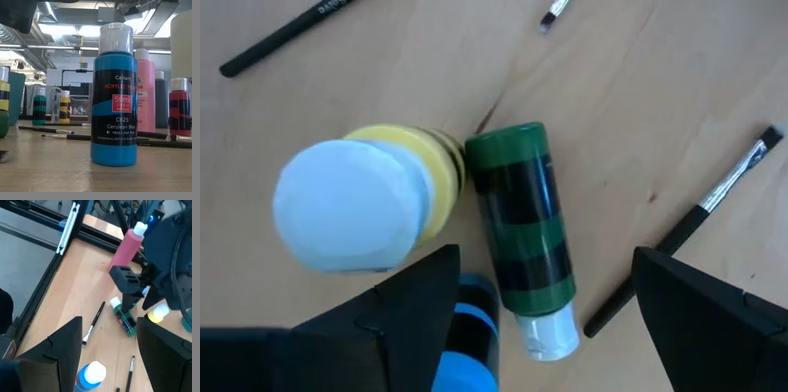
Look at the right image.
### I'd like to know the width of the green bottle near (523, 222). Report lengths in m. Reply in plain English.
The green bottle near (523, 222) measures 0.031 m across.

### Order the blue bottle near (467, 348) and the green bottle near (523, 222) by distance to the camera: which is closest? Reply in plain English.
In the depth comparison of the blue bottle near (467, 348) and the green bottle near (523, 222), the closer one is the blue bottle.

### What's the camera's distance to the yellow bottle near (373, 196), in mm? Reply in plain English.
The distance from the camera to the yellow bottle near (373, 196) is 65 mm.

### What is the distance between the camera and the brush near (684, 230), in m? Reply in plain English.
The estimated depth of the brush near (684, 230) from the camera is 0.168 m.

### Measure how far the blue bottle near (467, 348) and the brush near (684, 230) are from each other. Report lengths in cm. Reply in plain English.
The brush near (684, 230) lies at a distance from the blue bottle near (467, 348) of about 11.6 cm.

